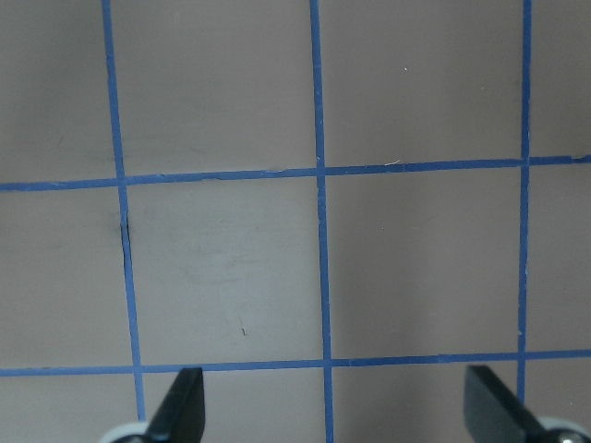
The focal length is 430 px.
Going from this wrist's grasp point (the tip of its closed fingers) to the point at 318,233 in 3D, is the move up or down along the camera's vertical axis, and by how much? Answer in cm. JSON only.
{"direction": "up", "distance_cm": 4.2}

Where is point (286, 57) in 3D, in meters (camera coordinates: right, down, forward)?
(-0.015, -0.190, 0.497)

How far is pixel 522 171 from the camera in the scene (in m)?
0.505

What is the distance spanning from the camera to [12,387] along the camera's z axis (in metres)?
0.550

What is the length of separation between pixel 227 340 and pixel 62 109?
0.344 metres

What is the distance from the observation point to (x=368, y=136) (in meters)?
0.506

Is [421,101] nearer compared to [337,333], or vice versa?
[421,101]

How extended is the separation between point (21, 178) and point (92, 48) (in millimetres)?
180

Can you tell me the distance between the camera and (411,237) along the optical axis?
0.517m

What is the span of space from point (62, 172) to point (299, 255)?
1.002ft

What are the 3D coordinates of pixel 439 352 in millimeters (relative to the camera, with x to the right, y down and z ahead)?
(174, 164, 531)

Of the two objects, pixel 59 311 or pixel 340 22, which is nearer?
pixel 340 22

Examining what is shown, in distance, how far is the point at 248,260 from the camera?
1.722 feet

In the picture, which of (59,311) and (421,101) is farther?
(59,311)

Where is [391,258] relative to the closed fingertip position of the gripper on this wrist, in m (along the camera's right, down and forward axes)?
(0.101, -0.012, 0.360)

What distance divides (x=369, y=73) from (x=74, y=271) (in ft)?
1.421

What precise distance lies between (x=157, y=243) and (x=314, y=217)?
195mm

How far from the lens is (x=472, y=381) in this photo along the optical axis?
0.139 meters

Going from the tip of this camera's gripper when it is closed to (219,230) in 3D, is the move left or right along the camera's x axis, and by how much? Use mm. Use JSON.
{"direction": "left", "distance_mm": 110}

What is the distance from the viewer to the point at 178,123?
50.8 cm

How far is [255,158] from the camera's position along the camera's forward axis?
511 millimetres

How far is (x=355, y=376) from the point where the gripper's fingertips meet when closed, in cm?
40.5

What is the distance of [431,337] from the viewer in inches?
20.85

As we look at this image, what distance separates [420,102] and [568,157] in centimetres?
18.7

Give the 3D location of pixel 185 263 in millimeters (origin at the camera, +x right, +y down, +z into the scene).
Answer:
(-141, 53, 527)
